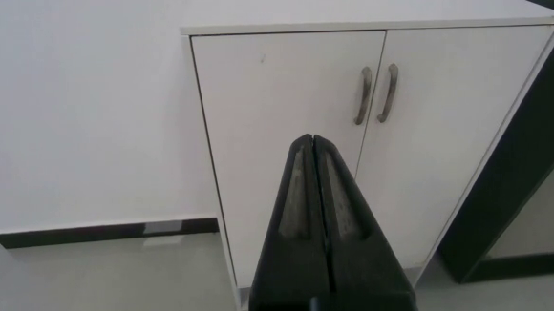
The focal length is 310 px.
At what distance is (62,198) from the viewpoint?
860mm

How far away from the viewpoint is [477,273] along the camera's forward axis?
88.6 centimetres

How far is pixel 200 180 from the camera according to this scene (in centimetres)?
88.0

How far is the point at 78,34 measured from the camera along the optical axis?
604 millimetres

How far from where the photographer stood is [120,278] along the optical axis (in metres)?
0.889

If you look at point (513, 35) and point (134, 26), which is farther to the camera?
point (134, 26)

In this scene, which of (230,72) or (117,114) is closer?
(230,72)

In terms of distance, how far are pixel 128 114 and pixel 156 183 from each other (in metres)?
0.224

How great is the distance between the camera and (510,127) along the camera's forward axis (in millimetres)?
677

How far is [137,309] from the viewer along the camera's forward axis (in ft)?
2.727

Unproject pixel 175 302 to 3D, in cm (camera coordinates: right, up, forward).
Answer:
(-27.6, -40.1, 84.6)

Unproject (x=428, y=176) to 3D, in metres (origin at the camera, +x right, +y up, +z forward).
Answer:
(0.300, -0.041, 0.603)

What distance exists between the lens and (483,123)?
531 millimetres

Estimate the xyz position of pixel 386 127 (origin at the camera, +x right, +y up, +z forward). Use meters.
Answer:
(0.180, 0.046, 0.506)

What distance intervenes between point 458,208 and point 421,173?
16.5 cm

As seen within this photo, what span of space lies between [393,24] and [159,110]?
21.22 inches

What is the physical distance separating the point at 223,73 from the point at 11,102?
553 mm

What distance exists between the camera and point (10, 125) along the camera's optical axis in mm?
703

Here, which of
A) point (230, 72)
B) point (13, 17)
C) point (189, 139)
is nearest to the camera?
point (230, 72)

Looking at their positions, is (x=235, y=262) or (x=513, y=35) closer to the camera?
(x=513, y=35)

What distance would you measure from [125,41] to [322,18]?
1.388 feet

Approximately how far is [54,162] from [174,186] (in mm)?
288

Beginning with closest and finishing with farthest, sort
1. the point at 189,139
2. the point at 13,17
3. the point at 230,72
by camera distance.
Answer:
1. the point at 230,72
2. the point at 13,17
3. the point at 189,139
